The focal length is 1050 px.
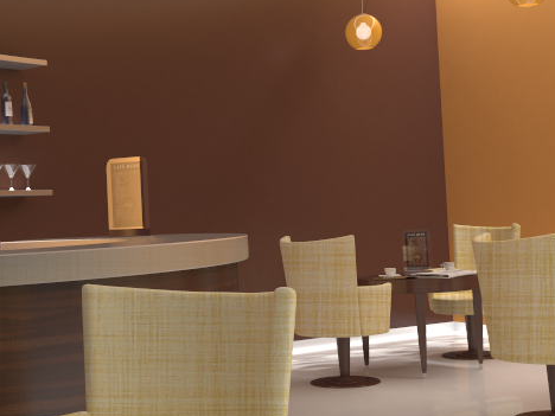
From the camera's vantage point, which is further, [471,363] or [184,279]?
[471,363]

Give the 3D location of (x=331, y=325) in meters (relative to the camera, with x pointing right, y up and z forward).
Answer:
(0.35, -0.77, 6.98)

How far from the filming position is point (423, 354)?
7345 millimetres

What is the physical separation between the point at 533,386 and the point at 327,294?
4.64ft

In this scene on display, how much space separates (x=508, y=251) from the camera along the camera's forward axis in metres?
5.55

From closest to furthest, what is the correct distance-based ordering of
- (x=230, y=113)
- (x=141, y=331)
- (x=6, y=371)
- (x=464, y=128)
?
(x=141, y=331)
(x=6, y=371)
(x=230, y=113)
(x=464, y=128)

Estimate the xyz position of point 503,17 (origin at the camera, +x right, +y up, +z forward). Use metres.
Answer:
(1.93, 1.65, 9.21)

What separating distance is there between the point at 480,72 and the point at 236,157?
2.43 metres

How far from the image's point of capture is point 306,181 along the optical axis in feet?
29.6

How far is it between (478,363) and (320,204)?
1981mm

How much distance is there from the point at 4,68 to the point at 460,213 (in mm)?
4609

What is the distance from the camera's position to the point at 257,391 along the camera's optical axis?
2663 millimetres

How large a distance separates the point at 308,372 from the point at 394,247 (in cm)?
213

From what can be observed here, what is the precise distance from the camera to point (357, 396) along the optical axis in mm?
6752

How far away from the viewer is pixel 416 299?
734 centimetres

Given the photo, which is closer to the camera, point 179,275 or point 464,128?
point 179,275

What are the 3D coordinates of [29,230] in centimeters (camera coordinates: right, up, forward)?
(-169, -15, 705)

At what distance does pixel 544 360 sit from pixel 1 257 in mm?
3239

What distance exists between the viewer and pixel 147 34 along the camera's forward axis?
7993mm

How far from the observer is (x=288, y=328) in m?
2.46

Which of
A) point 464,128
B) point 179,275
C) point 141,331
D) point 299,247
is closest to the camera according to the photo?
point 141,331

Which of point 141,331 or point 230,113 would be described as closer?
point 141,331

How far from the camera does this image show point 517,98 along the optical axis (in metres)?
9.11
